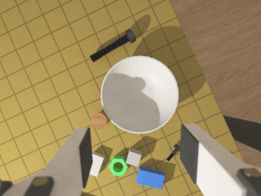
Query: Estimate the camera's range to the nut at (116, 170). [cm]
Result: Its depth is about 42.2 cm.
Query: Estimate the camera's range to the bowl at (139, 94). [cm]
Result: Its depth is about 42.7 cm.
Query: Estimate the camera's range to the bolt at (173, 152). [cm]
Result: Its depth is about 41.6 cm.
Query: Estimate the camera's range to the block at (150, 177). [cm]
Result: Its depth is about 41.0 cm.
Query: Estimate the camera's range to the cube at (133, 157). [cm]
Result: Its depth is about 40.3 cm.
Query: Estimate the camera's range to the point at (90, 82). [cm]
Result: Its depth is about 43.4 cm.
